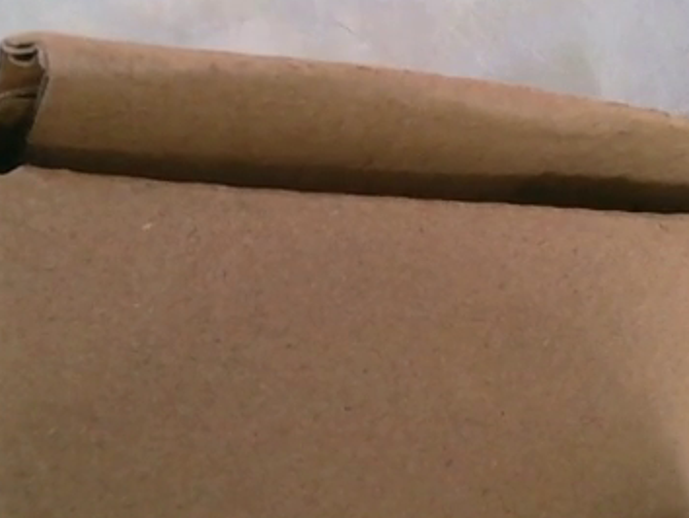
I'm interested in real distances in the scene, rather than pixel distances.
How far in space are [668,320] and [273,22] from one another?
0.076m

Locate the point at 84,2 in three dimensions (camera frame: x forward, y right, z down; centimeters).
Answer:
(10.9, -3.7, -3.7)

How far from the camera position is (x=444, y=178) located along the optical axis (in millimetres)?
87

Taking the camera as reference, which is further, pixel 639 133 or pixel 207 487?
pixel 639 133

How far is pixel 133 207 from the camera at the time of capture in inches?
2.56

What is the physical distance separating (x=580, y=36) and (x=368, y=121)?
0.100m

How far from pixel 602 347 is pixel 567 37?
0.091 m

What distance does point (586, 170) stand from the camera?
0.094m

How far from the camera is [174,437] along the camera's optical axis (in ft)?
0.213

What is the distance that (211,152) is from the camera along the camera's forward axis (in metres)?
0.074

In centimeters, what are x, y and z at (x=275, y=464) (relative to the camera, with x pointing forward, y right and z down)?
(6.9, -0.6, 1.9)

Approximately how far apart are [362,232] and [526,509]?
34 mm

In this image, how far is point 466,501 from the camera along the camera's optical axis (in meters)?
0.077

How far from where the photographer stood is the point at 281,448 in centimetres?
6.9

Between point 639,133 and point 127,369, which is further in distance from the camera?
point 639,133

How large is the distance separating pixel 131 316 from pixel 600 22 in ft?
0.443

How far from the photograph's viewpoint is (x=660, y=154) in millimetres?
96

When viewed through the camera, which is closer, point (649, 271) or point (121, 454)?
point (121, 454)

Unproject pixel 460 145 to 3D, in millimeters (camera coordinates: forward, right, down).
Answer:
(84, 13, -13)

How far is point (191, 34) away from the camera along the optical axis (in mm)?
118

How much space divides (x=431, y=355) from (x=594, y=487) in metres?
0.026
